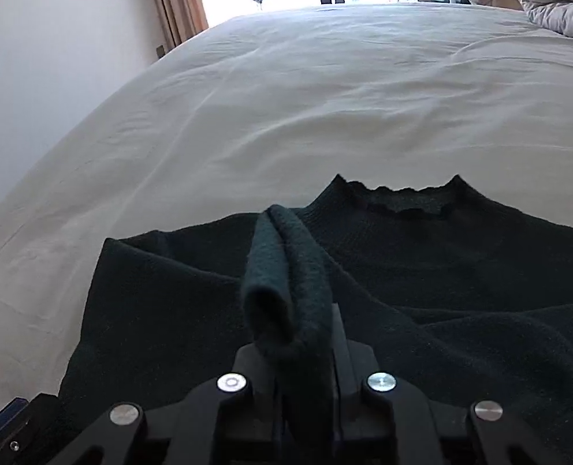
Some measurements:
Using depth, how far is the surface at 156,150 from the surface at 499,127, in mm? 418
Using depth, how far is the surface at 97,326 from the surface at 107,74, in mm? 1731
Using depth, how far is the surface at 143,327 from the surface at 140,64, in mm? 1990
Tell me the distance from the viewpoint to the surface at 140,64. Report lengths in mm. 1753
How far does the camera sit from the surface at 76,162, in mm? 428
Let me know the depth of the surface at 499,127. Report lengths in mm. 352
Which lies at a shorter distance from the camera: the surface at 156,150 or the surface at 107,74? surface at 156,150
Depth of the surface at 97,326 from the viewer, in mm? 215
